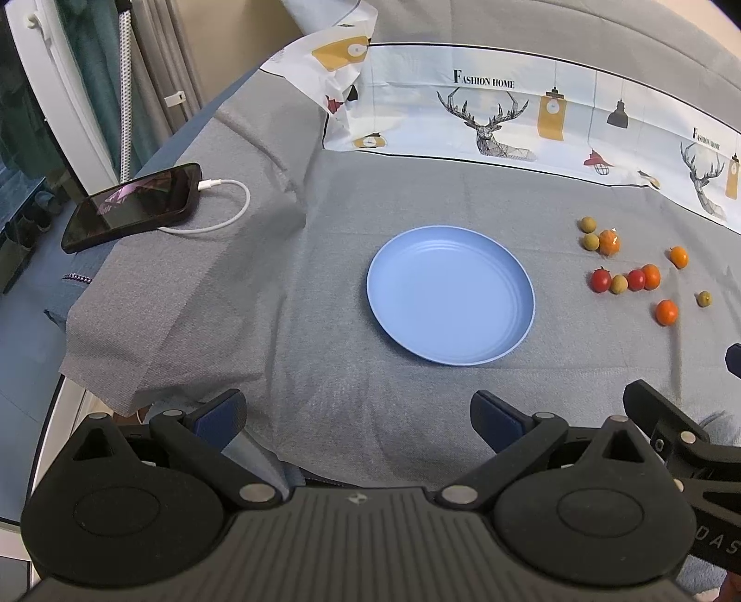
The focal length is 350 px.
Question: Roughly where is the phone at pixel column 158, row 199 relative to the camera, in centimetres? Use x right, y down, z forward for the axes and give x, y, z.
Answer: (-18.8, -10.2, 26.7)

